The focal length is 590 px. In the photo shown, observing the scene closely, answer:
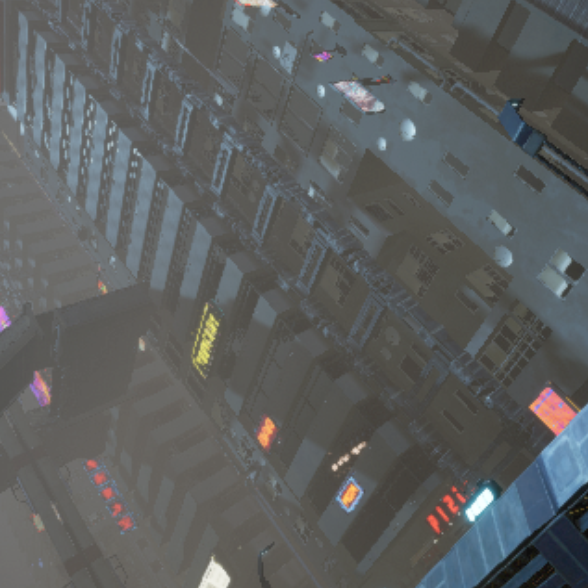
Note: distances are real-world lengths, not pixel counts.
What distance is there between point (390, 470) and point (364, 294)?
822 cm

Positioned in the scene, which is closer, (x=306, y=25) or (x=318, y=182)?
(x=306, y=25)

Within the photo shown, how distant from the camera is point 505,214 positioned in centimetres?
2193

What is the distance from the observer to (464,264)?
90.0 ft

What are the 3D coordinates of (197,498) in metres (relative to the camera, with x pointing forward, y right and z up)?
(50.78, -6.99, -15.52)

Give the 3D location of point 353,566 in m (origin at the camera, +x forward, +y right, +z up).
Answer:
(35.67, 3.66, -15.16)

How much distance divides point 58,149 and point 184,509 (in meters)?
29.8

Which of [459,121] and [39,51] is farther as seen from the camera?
[39,51]

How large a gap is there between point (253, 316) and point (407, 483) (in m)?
11.4

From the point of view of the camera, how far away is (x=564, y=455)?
31.1 ft

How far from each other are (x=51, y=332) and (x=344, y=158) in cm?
2310

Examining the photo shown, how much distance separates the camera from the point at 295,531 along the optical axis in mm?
38929

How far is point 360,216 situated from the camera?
92.4 ft

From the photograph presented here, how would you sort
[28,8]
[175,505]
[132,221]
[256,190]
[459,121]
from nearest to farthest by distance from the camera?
[459,121] → [256,190] → [132,221] → [28,8] → [175,505]

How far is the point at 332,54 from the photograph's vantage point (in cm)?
2629

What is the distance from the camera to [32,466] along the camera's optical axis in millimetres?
51406

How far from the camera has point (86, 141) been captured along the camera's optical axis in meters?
42.7

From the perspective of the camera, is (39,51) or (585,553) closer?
(585,553)

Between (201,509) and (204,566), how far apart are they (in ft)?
14.1

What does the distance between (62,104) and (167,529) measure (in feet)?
121

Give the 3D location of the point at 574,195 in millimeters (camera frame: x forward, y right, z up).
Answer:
(19490, 9928, 3466)

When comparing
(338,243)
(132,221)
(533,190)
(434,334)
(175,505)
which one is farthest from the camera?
(175,505)

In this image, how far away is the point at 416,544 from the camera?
32527 mm
